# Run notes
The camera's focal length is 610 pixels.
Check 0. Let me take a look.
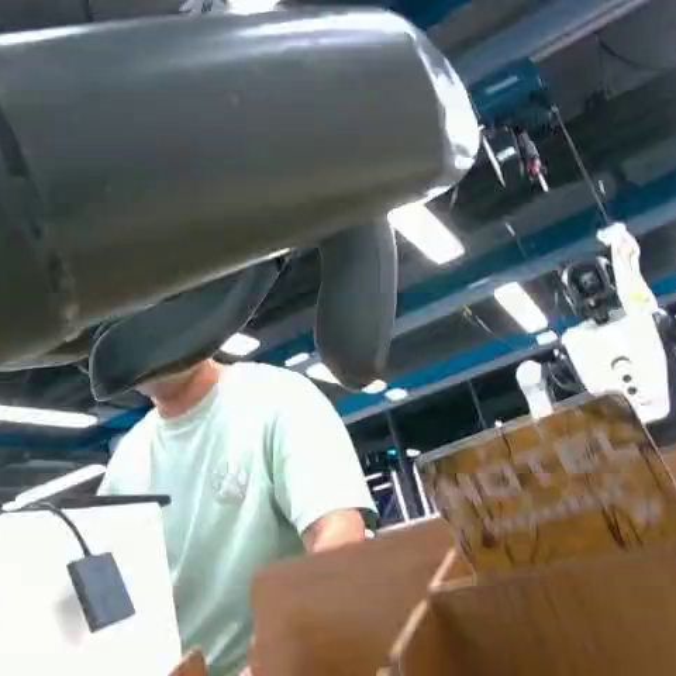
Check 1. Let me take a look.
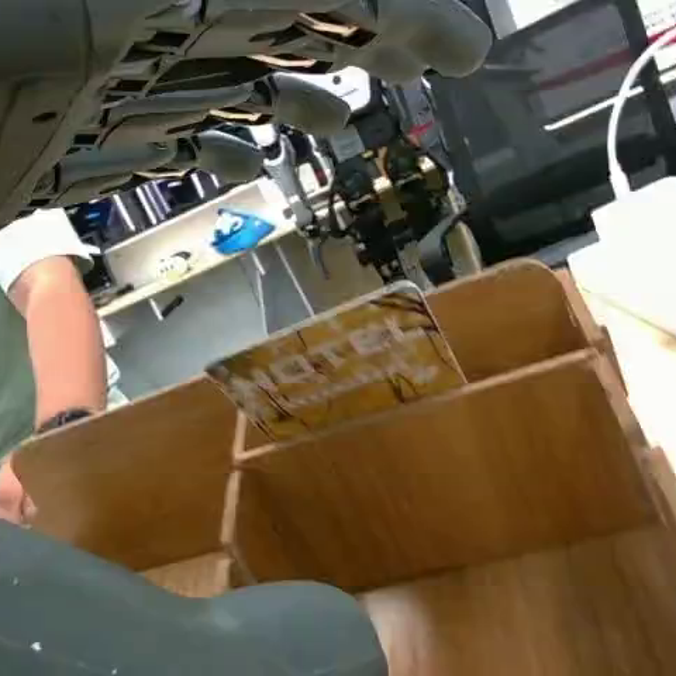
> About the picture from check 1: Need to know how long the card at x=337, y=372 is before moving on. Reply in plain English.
It's 52 mm long.
